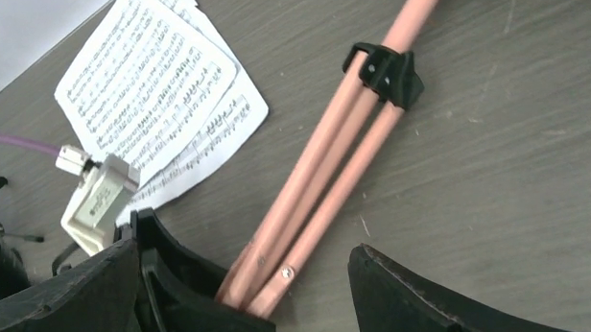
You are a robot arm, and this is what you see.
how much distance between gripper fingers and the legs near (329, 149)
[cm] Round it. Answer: Approx. 16 cm.
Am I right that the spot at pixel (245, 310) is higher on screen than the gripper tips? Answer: No.
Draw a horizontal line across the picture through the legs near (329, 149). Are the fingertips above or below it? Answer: Below.
